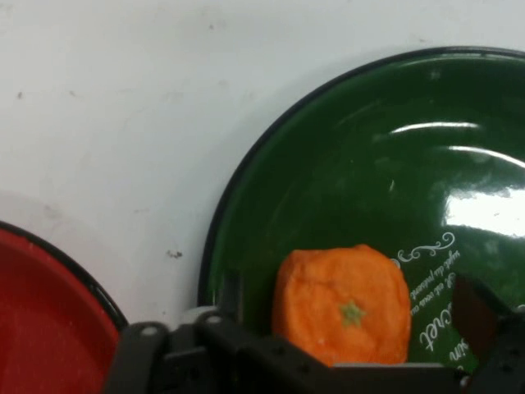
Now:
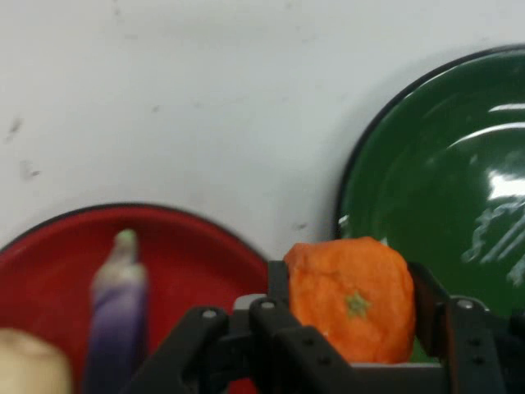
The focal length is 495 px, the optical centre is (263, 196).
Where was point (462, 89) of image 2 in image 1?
[383, 101]
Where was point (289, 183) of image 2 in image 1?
[170, 202]
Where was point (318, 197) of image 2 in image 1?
[203, 222]
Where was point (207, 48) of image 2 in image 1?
[88, 29]
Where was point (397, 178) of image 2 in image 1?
[298, 206]
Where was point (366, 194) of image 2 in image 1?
[256, 224]
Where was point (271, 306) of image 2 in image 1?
on the gripper
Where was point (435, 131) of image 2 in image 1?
[349, 151]
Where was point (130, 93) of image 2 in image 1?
out of view
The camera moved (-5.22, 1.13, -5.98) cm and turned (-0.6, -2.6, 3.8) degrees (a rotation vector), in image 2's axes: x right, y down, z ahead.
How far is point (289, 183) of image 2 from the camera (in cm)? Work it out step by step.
Same point in image 1: (170, 202)
Lens distortion: small
Corrected for the turn = (170, 202) rotated by (0.6, 2.6, -3.8) degrees = (193, 202)
Disparity in x = 193 - 289 = -96 px
Pixels from centre = 193 - 263 = -70 px
Depth = (focal length * move right - pixels from centre * move ahead) / disparity = (495 * (-5.22) - (-70) * (-5.98)) / (-96) = (-2583.9 - 418.6) / (-96) = -3002.5 / (-96) = 31.3 cm
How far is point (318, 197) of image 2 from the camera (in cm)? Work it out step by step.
Same point in image 1: (203, 222)
Lens distortion: small
Corrected for the turn = (203, 222) rotated by (0.6, 2.6, -3.8) degrees = (227, 220)
Disparity in x = 227 - 318 = -91 px
Pixels from centre = 227 - 263 = -36 px
Depth = (focal length * move right - pixels from centre * move ahead) / disparity = (495 * (-5.22) - (-36) * (-5.98)) / (-91) = (-2583.9 - 215.28) / (-91) = -2799.18 / (-91) = 30.8 cm
